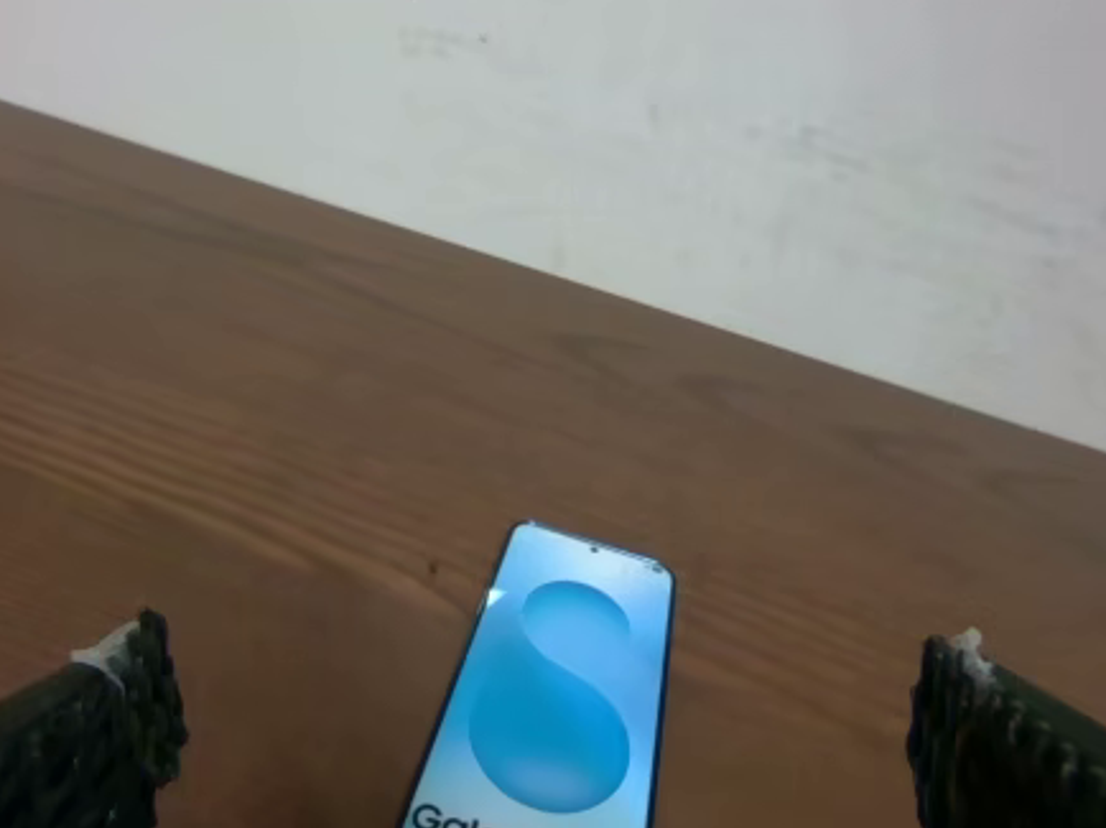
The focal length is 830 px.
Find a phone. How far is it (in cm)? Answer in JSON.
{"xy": [533, 791], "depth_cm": 25.8}
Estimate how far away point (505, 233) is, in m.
0.605
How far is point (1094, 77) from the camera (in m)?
0.499
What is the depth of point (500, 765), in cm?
26.2
